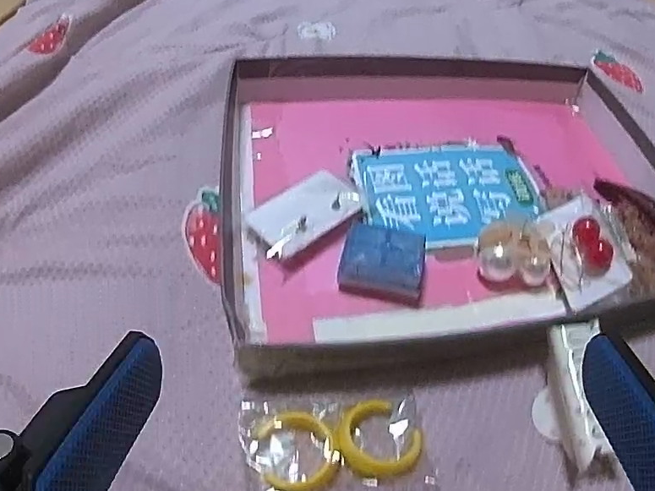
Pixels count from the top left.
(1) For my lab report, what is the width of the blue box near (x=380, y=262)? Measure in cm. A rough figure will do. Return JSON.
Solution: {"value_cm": 4}
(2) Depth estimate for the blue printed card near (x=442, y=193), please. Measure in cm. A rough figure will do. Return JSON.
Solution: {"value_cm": 33}
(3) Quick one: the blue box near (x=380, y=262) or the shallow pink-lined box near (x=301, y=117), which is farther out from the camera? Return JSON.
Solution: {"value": "shallow pink-lined box"}
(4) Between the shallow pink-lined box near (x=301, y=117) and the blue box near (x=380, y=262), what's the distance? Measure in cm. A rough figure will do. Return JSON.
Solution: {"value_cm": 15}
